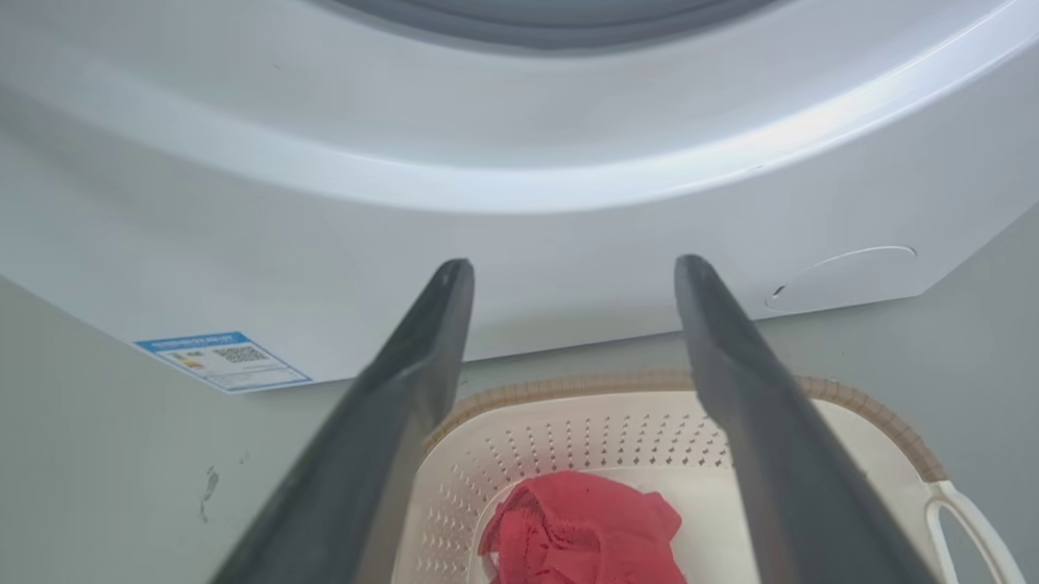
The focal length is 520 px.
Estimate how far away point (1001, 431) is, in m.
0.432
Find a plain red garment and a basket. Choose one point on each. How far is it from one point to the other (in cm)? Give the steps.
Plain red garment: pixel (577, 533), depth ≈ 32.6 cm
Basket: pixel (624, 429), depth ≈ 33.9 cm
Difference across the image ≈ 6.9 cm
Depth difference = 33.9 - 32.6 = 1.3 cm
Distance = sqrt(difference across the image^2 + depth difference^2) = sqrt(6.9^2 + 1.3^2) = 7.0 cm
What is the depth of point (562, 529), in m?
0.328
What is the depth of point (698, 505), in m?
0.396
